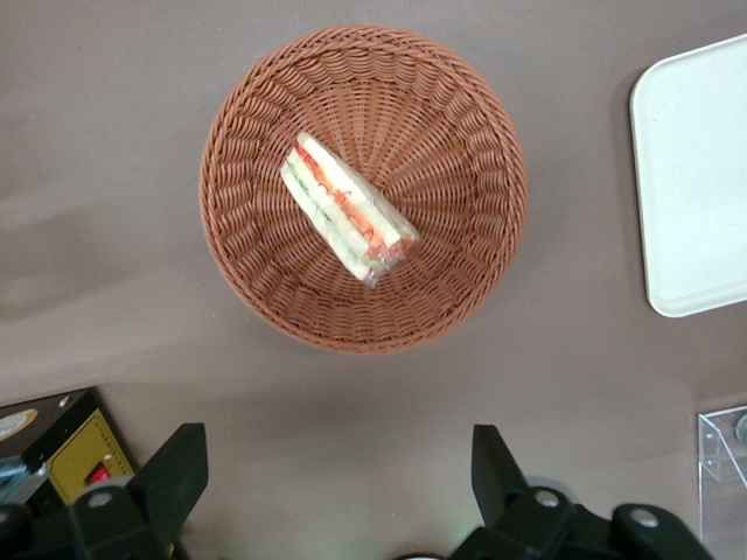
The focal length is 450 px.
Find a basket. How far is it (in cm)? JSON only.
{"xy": [251, 280], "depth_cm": 44.0}
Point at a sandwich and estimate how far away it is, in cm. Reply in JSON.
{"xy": [348, 210], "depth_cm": 36.0}
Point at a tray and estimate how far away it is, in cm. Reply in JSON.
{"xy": [695, 176], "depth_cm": 45.0}
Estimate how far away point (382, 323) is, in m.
0.468
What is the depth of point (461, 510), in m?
0.602
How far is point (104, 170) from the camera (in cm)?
44.6
